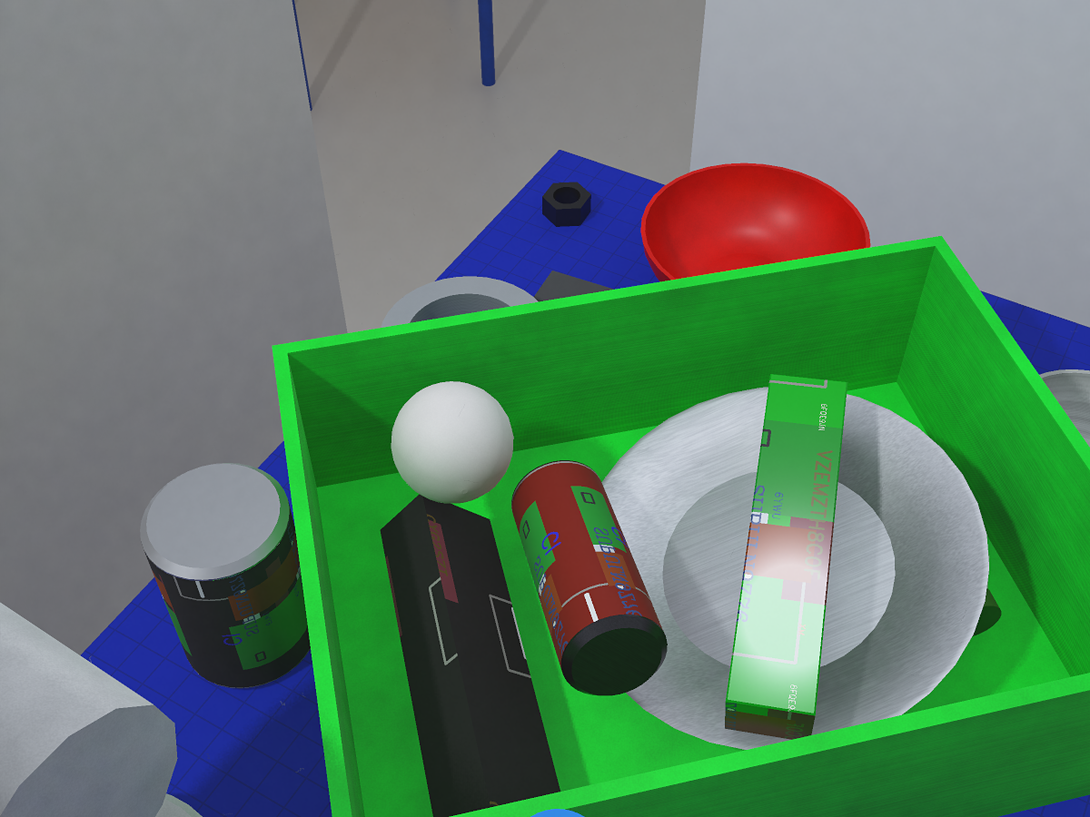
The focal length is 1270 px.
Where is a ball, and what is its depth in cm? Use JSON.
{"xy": [451, 442], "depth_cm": 66.1}
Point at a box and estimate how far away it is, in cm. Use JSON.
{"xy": [787, 560], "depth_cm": 63.8}
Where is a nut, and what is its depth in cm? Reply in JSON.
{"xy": [566, 204], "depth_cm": 94.9}
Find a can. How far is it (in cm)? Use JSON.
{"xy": [229, 573], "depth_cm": 61.4}
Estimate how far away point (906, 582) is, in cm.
67.6
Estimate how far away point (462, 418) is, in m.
0.664
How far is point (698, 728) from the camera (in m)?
0.645
